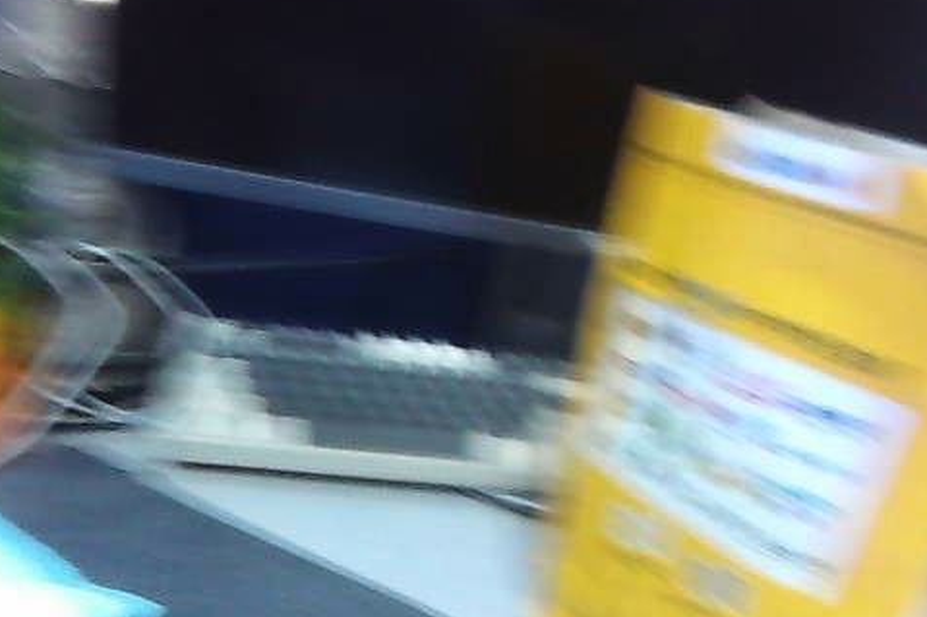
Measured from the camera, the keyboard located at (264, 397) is 56.5 cm away.
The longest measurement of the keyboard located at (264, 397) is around 27.0 cm.
